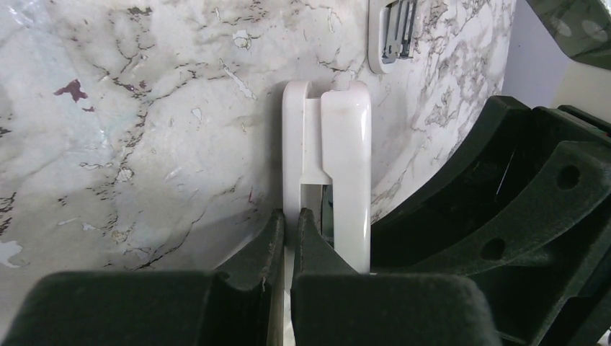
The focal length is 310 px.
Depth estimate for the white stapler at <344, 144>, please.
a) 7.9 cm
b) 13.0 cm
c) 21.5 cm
b
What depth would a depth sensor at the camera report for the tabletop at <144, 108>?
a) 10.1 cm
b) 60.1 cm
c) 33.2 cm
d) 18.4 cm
a
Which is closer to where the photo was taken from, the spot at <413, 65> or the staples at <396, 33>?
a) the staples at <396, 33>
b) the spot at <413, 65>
a
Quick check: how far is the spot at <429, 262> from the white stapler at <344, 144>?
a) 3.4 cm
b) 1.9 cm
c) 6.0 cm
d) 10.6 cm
c
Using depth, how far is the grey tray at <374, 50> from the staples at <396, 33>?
1.6 cm
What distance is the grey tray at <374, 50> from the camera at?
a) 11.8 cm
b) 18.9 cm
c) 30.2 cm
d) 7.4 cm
b
